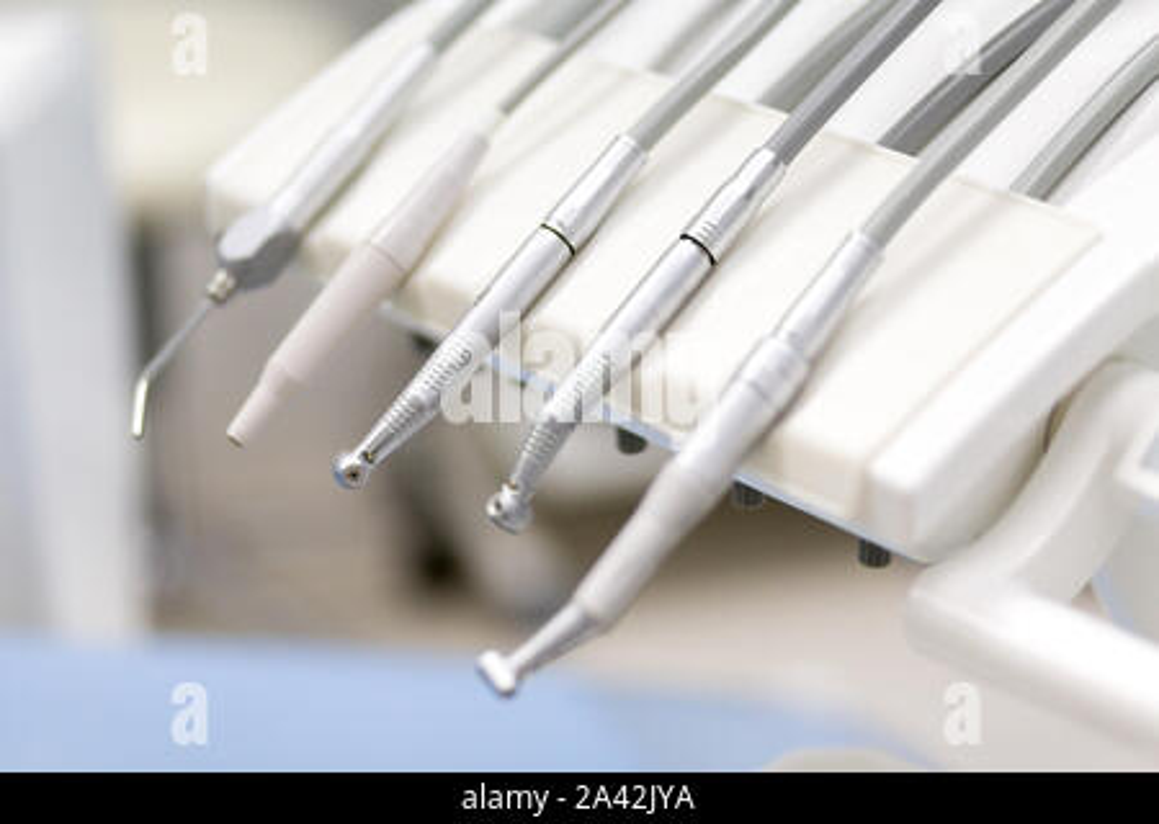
The object referred to as the white plastic handle at pixel (364, 281) is roughly thirteen centimetres long.
In this image, the depth of the white plastic handle at pixel (364, 281) is roughly seventy-seven centimetres.
The silver metal tip at pixel (163, 364) sits seventy-nine centimetres from the camera.
